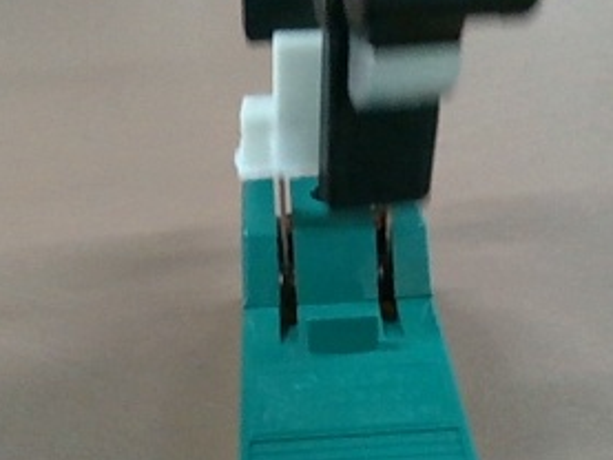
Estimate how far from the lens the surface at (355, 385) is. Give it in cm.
16.7 centimetres
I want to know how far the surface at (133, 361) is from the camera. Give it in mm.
226 millimetres
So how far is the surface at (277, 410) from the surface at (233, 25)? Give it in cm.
35.2 centimetres
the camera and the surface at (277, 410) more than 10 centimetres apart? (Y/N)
Y
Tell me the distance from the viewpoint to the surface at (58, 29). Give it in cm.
49.0 centimetres
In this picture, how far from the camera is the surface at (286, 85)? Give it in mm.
163 millimetres
